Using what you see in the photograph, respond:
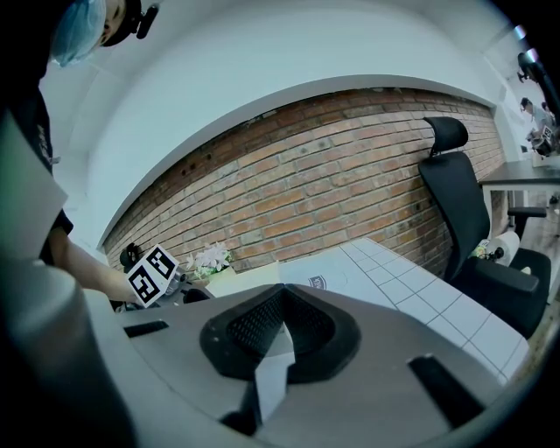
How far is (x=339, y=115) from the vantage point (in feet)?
1.613

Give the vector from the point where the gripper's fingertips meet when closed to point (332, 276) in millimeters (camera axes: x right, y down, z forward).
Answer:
(156, 112, 258)

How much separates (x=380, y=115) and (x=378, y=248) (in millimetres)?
647

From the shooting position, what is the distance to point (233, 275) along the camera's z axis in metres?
0.554

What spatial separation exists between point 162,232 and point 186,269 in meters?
0.312

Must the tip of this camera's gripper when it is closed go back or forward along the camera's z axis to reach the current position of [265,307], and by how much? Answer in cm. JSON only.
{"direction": "back", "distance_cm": 3.4}

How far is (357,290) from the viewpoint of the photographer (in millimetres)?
265

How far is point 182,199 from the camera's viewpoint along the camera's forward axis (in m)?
0.658

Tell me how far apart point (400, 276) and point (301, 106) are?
0.755m

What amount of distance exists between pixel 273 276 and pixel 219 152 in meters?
0.637

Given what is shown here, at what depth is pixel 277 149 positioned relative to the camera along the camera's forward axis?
554mm

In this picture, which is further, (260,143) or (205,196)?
(205,196)

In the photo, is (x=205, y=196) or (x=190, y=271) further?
(x=190, y=271)

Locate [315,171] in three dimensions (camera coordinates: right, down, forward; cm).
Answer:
(14.5, -22.0, 54.3)

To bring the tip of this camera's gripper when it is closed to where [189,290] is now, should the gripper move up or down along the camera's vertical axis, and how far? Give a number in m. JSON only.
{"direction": "down", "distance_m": 0.092}

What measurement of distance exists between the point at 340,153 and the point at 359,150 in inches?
3.59

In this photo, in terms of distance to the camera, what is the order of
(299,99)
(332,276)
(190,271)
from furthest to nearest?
(190,271), (299,99), (332,276)

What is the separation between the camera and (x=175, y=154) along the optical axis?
20.45 inches

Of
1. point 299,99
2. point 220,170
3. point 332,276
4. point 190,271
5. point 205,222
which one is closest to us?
point 332,276

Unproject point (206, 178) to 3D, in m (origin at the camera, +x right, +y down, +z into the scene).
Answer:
(-0.393, -0.228, 0.620)

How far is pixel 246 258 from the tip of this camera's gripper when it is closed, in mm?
573

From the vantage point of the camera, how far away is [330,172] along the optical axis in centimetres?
53.4

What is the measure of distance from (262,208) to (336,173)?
1.199 feet

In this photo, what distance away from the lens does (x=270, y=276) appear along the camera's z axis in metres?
0.348

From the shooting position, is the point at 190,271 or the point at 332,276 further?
the point at 190,271

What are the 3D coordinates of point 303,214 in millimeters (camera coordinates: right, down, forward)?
(93, -30, 572)

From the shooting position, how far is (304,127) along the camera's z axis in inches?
20.61
